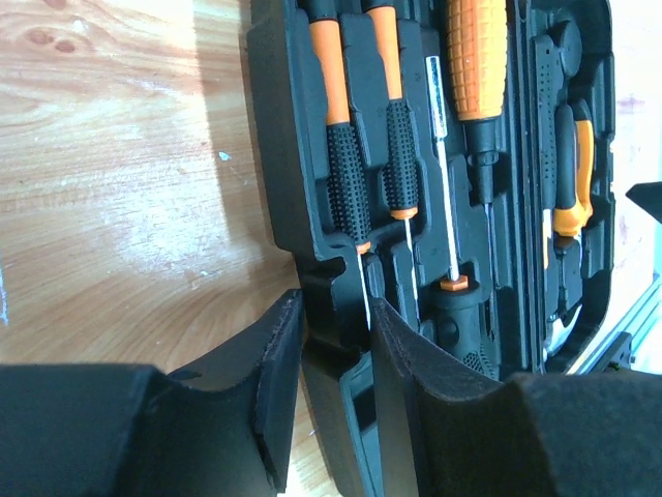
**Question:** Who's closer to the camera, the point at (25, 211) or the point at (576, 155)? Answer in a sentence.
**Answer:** That's the point at (25, 211).

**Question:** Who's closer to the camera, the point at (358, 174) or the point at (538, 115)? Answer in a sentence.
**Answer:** That's the point at (358, 174).

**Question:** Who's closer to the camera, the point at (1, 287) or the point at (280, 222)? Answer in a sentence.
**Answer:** That's the point at (1, 287).

